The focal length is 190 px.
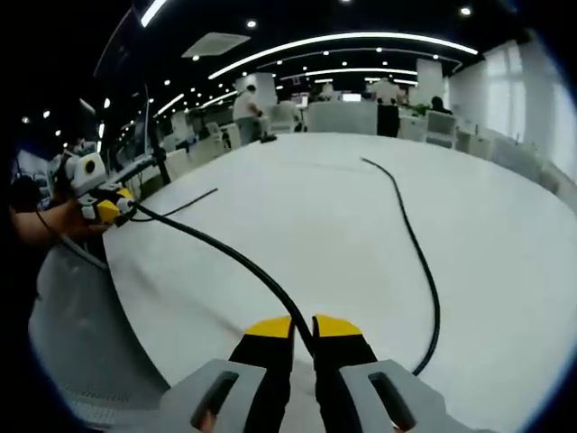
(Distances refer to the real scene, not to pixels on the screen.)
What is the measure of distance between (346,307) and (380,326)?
42mm

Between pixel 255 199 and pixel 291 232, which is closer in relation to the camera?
pixel 291 232

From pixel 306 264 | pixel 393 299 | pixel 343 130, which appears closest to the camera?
pixel 393 299

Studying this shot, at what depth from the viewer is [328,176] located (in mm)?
465

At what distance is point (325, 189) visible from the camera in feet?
1.319

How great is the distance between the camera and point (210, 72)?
11.948 feet

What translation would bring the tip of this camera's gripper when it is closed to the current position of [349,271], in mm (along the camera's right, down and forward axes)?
(59, -4, 92)

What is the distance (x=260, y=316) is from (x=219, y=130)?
4.761 metres

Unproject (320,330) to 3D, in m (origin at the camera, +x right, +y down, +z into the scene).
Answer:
(0.012, 0.055, 0.085)

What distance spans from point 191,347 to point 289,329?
148 millimetres

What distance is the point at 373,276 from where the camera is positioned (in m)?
0.204

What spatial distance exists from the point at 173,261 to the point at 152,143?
0.741m

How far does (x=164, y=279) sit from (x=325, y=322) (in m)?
0.266

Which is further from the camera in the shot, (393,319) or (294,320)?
(393,319)

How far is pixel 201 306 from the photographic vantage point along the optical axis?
0.639 ft

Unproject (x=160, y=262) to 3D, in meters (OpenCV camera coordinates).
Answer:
(-0.241, 0.069, 0.270)

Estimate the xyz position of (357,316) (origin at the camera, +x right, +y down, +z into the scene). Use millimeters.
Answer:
(61, 93, 167)

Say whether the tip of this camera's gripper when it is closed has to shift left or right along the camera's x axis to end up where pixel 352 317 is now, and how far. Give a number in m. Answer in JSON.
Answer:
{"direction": "right", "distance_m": 0.052}

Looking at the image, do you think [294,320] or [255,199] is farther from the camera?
[255,199]

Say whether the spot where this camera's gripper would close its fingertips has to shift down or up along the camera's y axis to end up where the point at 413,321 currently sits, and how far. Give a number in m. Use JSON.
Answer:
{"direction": "down", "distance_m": 0.037}

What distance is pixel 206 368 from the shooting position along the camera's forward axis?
47 mm

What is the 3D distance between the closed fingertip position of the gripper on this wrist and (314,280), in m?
0.091

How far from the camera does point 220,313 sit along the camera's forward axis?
0.187 m

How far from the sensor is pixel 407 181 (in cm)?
39.6

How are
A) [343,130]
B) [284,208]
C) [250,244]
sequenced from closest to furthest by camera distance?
[250,244] < [284,208] < [343,130]

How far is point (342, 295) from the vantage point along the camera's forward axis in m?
0.191

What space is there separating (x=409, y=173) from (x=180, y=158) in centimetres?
212.7
